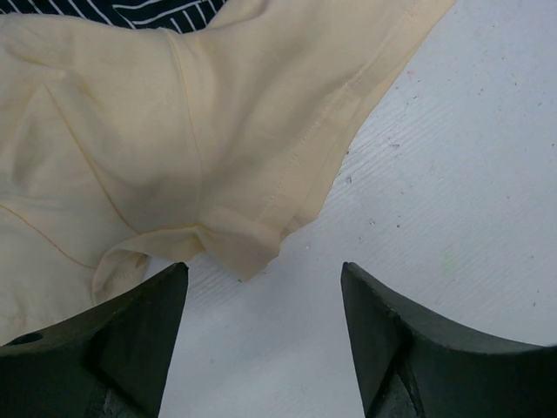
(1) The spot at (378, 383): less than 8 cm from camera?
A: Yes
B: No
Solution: B
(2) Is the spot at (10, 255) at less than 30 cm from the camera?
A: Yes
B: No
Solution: A
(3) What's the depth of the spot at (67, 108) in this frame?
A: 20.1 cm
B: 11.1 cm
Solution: B
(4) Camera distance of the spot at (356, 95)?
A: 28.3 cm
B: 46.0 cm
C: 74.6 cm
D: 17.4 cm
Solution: D
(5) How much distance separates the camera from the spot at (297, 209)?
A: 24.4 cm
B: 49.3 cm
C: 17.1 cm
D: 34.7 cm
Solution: C
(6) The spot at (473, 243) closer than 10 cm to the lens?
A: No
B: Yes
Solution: A
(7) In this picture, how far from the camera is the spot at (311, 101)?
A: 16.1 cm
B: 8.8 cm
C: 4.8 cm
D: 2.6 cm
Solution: A
